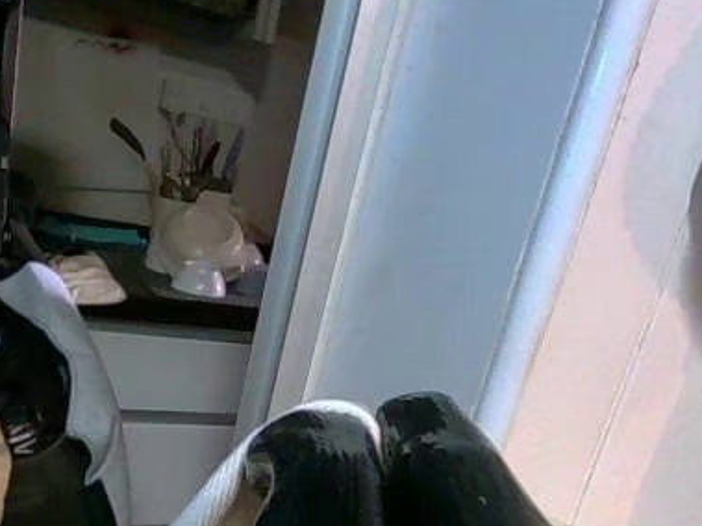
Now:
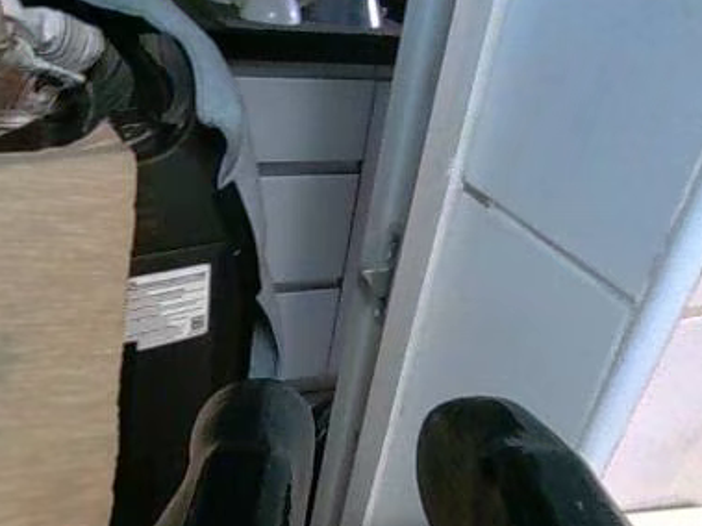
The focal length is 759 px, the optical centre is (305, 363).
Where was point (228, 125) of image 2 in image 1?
[94, 437]
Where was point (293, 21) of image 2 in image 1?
[218, 293]
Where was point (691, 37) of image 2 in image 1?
hidden
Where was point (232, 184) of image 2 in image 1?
[98, 481]
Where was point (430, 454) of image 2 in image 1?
on the gripper
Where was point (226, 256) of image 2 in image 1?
out of view
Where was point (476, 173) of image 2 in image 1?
hidden
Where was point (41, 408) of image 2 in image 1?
out of view
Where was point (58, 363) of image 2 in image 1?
out of view
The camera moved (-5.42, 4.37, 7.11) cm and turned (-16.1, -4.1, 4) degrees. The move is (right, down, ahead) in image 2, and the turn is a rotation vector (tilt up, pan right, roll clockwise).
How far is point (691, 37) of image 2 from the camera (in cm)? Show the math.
Same point in image 1: hidden, so can't triangulate
Depth by eye ≈ 24.1 cm
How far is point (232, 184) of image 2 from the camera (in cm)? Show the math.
Same point in image 1: (98, 481)
Lens distortion: small
Corrected for the turn = (98, 481) rotated by (16.1, 4.1, -4) degrees = (158, 278)
Parallax in y = 278 - 184 = 94 px
Pixels from centre = 278 - 363 = -85 px
Depth = (focal length × move down - pixels from centre × move ahead) / parallax = (759 × 4.37 - (-85) × 7.11) / 94 = (3316.83 - (-604.35)) / 94 = 3921.18 / 94 = 41.7 cm
